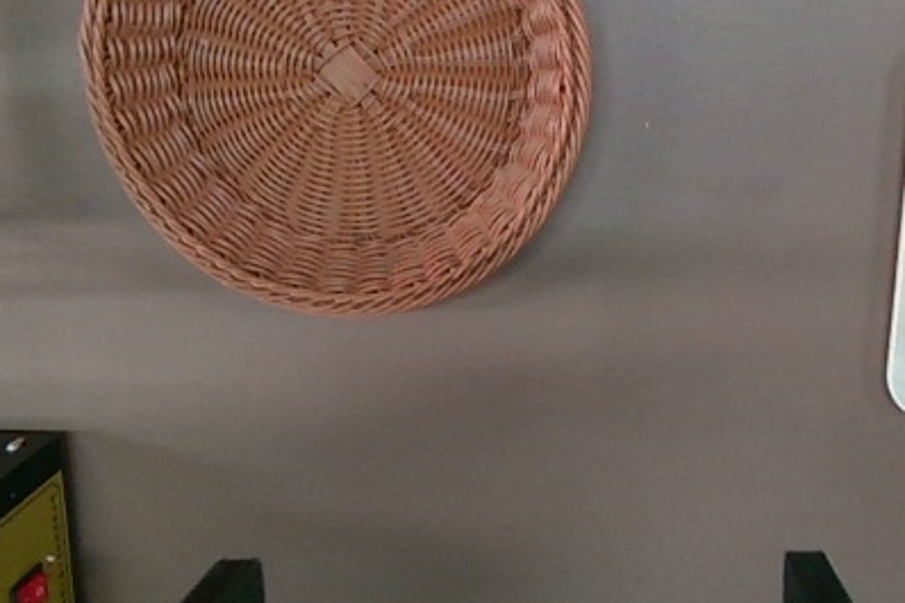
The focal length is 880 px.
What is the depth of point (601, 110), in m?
0.57
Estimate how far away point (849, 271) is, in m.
0.60
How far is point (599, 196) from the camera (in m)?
0.59
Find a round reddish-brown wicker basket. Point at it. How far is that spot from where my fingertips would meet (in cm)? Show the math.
Where the fingertips would meet: at (519, 528), depth ≈ 16.3 cm
Round reddish-brown wicker basket: at (337, 62), depth ≈ 55.4 cm
Ahead = object depth - fingertip depth = 55.4 - 16.3 = 39.1 cm
Right of the fingertips ≈ -14.3 cm
Down from the fingertips ≈ -16.7 cm
Total distance = sqrt(ahead^2 + right^2 + down^2) = sqrt(39.1^2 + (-14.3)^2 + (-16.7)^2) = 44.9 cm
